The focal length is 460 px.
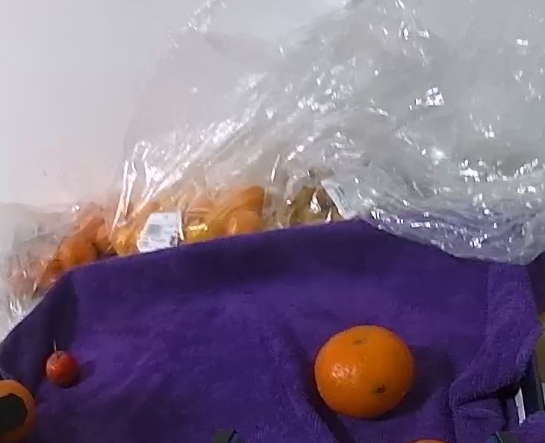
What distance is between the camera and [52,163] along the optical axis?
0.551 metres

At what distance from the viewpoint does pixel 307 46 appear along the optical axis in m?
0.384

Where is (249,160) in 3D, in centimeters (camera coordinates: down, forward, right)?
(-5.4, 40.2, -2.1)

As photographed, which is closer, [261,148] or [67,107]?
[261,148]

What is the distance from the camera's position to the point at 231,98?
409 mm

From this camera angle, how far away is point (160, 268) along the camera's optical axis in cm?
32.8

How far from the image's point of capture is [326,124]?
0.339m

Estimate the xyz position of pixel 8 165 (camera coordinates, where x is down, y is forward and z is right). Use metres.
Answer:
(-0.097, 0.573, -0.374)

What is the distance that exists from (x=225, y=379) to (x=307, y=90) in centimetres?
24.2

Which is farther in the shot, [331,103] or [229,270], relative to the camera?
[331,103]

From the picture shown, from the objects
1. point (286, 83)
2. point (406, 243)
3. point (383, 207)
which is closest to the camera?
point (406, 243)

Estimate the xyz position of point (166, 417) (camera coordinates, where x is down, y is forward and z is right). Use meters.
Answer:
(0.097, 0.218, -0.058)

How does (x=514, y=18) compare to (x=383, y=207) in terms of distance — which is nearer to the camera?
(x=514, y=18)

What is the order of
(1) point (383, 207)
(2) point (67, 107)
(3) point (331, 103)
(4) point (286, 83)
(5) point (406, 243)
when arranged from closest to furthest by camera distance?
1. (5) point (406, 243)
2. (1) point (383, 207)
3. (3) point (331, 103)
4. (4) point (286, 83)
5. (2) point (67, 107)

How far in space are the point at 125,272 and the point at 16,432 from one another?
15.4cm

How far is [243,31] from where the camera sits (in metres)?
0.423

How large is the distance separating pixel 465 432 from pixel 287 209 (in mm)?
220

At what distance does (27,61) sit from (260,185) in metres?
0.365

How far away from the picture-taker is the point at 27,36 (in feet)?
1.579

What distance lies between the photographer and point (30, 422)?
21.6 centimetres

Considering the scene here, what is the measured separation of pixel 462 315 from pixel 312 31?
0.952 feet

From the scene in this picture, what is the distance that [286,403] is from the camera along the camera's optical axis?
199 mm

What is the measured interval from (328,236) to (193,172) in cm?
18.8
